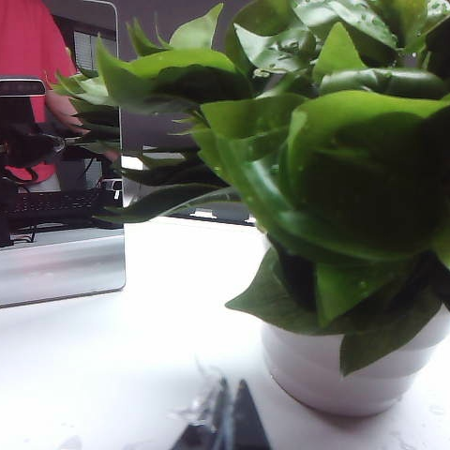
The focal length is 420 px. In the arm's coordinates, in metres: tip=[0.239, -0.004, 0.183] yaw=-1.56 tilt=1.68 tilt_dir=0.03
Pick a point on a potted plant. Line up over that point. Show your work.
Potted plant: pixel (367, 169)
Where the gripper would land: below the picture
Offset right in the picture ≈ 0.034 m
Offset up in the picture ≈ 0.056 m
Picture right, in the arm's axes = (cos(yaw), sin(yaw)) = (cos(-1.56), sin(-1.56)) = (0.011, -1.000)
Picture up, in the arm's axes = (-sin(yaw), cos(yaw)) = (1.000, 0.011)
Move = offset right × picture right + offset up × picture up = 0.034 × (0.011, -1.000) + 0.056 × (1.000, 0.011) = (0.056, -0.033) m
New position = tip + move = (0.239, -0.004) + (0.056, -0.033) = (0.295, -0.037) m
Distance to move = √(0.056² + (-0.033)²) = 0.065 m
Lined up before moving (within 0.02 m)? 0.065 ≥ 0.02, so no
